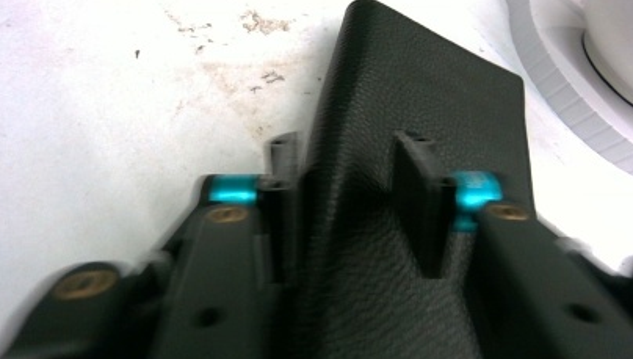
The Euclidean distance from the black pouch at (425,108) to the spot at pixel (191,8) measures one hundred five millimetres.
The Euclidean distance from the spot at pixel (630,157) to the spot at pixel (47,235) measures two hundred fifty-seven millimetres.
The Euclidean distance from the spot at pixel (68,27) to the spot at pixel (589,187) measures two hundred forty millimetres.
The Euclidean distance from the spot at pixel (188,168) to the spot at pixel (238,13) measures seventy-nine millimetres.
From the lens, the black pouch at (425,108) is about one hundred twenty-nine millimetres away.
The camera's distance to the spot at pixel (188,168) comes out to one hundred thirteen millimetres.
